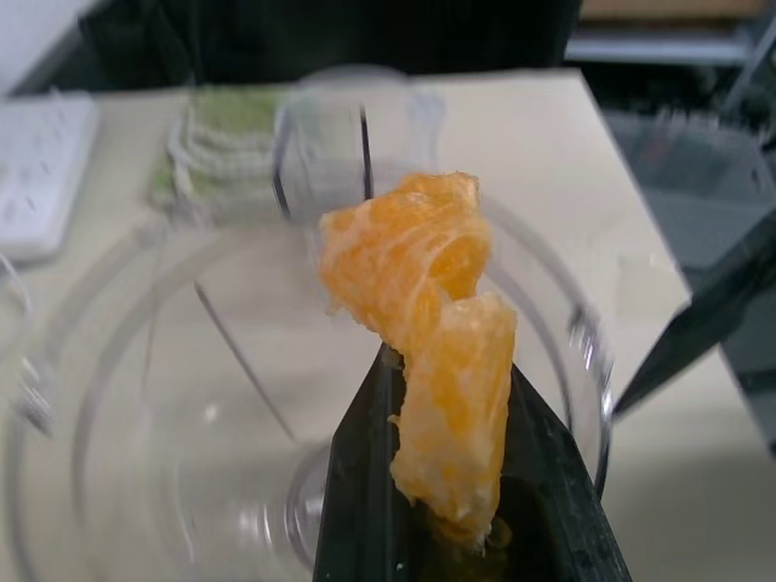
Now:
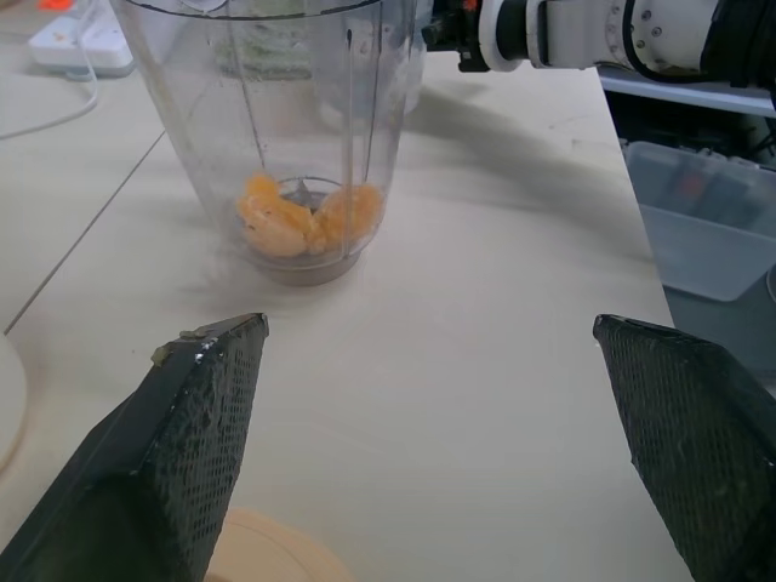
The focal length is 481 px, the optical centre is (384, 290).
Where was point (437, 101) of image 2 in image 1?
hidden
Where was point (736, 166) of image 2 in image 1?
[697, 130]
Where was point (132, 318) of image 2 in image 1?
out of view
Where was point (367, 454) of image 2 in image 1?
out of view
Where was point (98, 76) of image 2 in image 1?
[20, 270]
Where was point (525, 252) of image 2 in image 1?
[625, 471]
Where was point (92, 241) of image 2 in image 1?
out of view
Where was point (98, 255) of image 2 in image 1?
out of view
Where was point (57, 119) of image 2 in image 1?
out of view
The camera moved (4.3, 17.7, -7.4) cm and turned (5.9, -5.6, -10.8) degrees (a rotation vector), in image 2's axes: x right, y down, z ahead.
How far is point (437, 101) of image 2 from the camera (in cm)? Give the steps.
Same point in image 1: hidden, so can't triangulate
Depth by eye ≈ 43.7 cm
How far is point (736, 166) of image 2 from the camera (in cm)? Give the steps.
Same point in image 1: (697, 130)
Lens distortion: too large to triangulate
Depth by eye ≈ 108.2 cm
